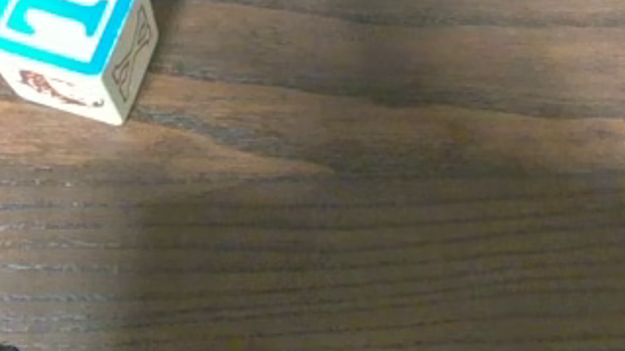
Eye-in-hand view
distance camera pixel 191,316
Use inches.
around 6.4 inches

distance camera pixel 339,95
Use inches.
around 7.3 inches

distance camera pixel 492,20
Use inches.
around 7.7 inches

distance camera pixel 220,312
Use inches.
around 6.4 inches

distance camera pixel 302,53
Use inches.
around 7.4 inches

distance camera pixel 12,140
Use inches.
around 6.8 inches

